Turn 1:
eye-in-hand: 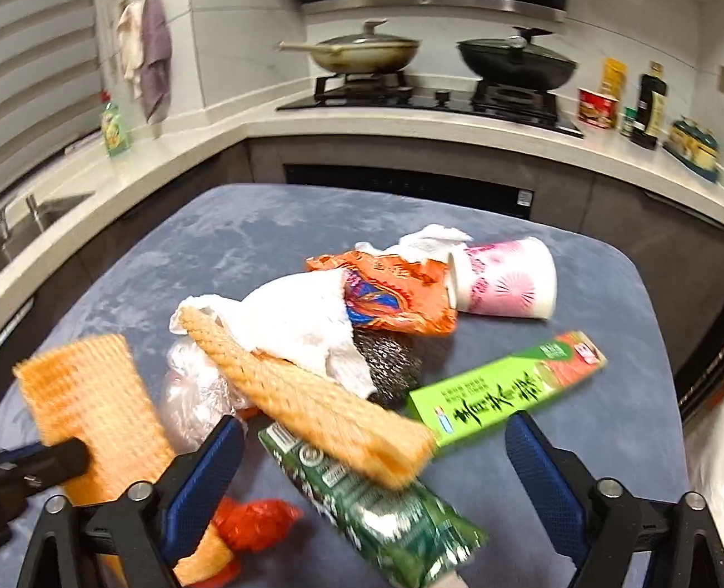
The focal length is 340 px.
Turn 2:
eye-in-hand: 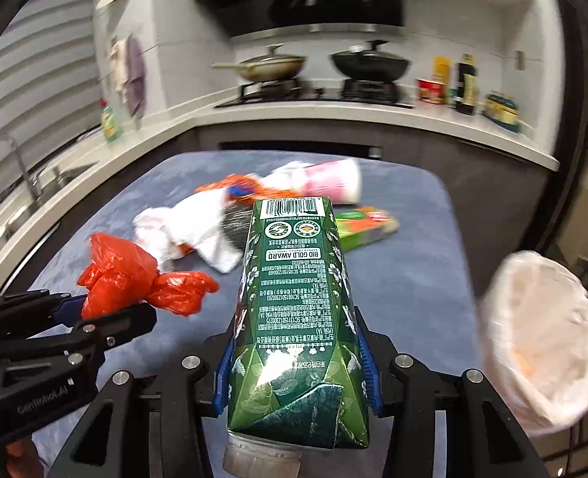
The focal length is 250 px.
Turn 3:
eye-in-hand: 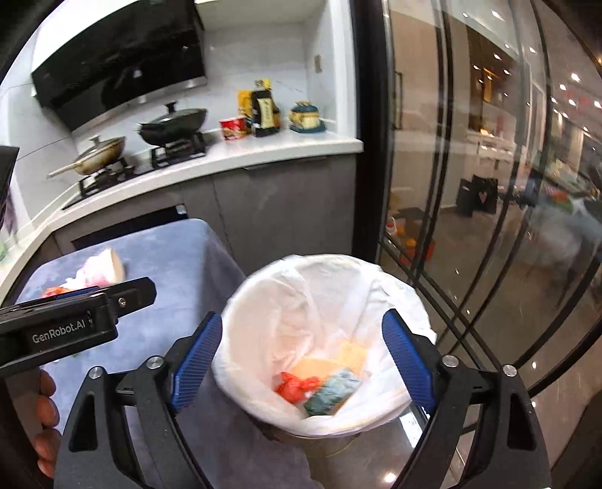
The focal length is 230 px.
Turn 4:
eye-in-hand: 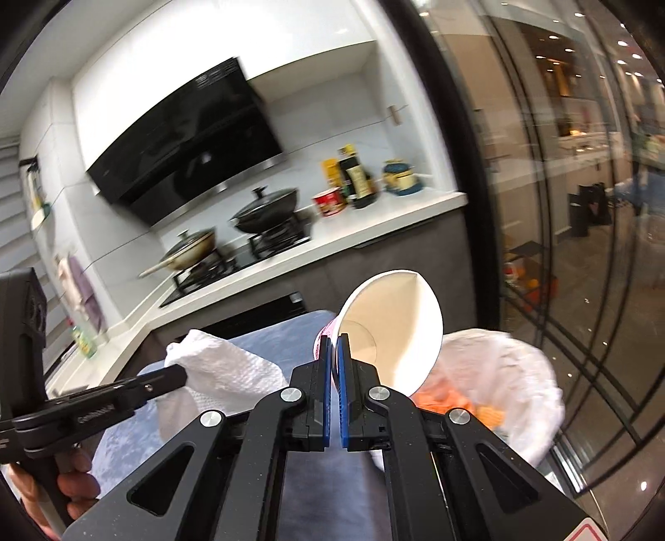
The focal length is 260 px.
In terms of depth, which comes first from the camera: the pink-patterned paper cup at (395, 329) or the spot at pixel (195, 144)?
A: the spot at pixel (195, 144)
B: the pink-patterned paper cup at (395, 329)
B: the pink-patterned paper cup at (395, 329)
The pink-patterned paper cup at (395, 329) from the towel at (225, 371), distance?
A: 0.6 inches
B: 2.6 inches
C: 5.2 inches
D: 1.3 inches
C: 5.2 inches
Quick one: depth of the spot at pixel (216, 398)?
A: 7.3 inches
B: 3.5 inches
A: 7.3 inches
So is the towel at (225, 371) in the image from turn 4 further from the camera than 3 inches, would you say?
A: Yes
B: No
A: Yes
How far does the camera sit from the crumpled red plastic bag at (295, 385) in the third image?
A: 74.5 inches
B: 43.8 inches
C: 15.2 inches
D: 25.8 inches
C: 15.2 inches
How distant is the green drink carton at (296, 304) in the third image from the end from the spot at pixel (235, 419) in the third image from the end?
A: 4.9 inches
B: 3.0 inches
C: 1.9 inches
C: 1.9 inches
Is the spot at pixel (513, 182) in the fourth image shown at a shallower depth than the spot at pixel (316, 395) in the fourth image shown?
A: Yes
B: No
B: No
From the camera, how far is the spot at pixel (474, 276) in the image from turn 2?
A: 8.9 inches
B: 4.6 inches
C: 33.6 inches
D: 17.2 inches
C: 33.6 inches
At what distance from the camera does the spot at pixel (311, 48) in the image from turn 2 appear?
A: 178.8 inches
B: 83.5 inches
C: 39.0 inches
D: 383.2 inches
C: 39.0 inches
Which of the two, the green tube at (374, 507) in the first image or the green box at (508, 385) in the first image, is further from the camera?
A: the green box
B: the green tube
A: the green box
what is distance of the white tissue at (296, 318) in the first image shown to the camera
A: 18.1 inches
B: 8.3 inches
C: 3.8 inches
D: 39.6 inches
B: 8.3 inches
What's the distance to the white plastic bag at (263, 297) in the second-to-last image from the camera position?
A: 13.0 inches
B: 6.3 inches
A: 13.0 inches
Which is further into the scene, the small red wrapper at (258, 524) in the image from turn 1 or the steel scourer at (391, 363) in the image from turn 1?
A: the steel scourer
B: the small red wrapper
A: the steel scourer
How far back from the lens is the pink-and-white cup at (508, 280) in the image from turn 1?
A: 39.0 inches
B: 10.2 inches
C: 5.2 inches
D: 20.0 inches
B: 10.2 inches
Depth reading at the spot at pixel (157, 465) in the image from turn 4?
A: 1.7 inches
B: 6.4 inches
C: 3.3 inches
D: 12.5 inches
A: 1.7 inches
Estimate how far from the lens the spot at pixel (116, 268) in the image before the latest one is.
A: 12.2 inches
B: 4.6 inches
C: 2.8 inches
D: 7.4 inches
A: 12.2 inches
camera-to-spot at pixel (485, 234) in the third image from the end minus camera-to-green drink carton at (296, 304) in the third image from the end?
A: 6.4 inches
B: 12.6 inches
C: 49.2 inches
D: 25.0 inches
D: 25.0 inches
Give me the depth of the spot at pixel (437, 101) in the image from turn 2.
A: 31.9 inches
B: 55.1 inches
A: 31.9 inches
